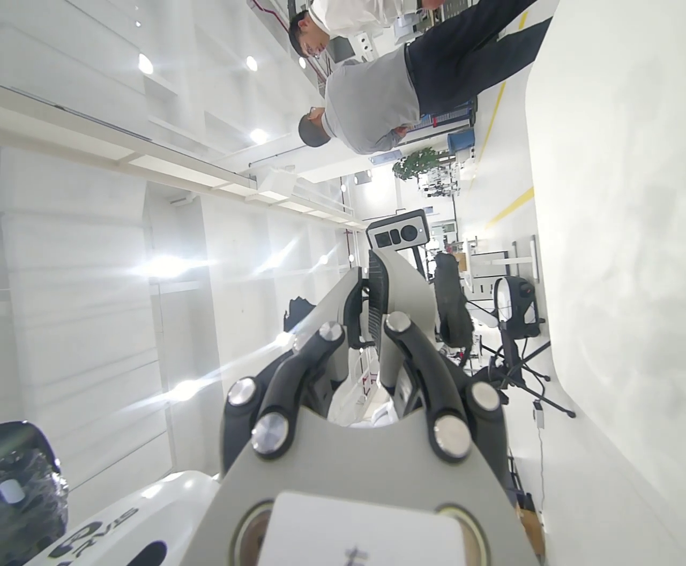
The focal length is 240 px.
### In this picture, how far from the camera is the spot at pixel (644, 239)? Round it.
about 0.23 m

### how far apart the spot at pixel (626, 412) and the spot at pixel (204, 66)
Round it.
about 5.95 m

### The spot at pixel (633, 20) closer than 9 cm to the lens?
no

